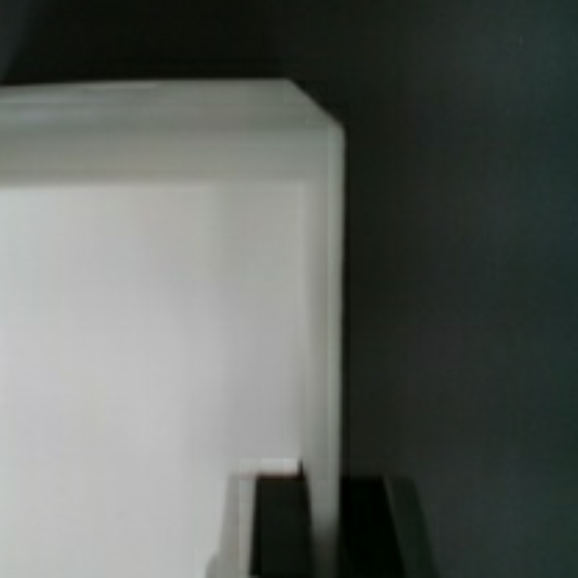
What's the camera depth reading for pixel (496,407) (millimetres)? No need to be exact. 207
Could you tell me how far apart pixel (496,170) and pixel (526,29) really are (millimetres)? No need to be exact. 34
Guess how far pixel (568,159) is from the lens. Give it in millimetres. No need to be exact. 190
